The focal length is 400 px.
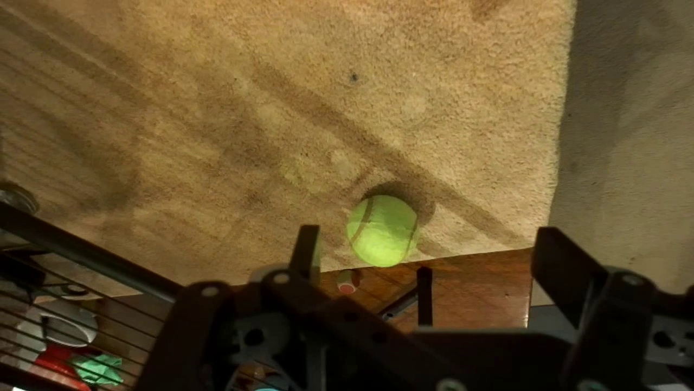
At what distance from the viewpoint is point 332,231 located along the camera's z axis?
40.2 cm

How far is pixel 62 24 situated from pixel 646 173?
1.307 meters

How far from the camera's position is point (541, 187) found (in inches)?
13.03

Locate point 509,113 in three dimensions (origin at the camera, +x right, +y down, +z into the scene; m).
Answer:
(0.118, -0.062, 0.294)

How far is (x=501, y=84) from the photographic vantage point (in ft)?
0.919

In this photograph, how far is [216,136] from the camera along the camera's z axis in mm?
344

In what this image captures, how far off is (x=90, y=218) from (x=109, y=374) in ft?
1.196

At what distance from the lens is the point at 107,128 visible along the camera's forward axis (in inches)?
14.04

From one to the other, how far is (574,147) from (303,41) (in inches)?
40.17

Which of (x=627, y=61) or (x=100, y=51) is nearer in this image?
(x=100, y=51)

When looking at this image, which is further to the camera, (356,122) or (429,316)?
(429,316)

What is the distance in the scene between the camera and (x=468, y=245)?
15.31 inches

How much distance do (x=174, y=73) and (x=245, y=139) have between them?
2.90 inches

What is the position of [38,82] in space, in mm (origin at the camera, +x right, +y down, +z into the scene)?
(-262, -96, 334)

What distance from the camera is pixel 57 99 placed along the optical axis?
343 mm

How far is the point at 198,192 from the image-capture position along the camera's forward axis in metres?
0.393

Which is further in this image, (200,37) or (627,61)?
(627,61)
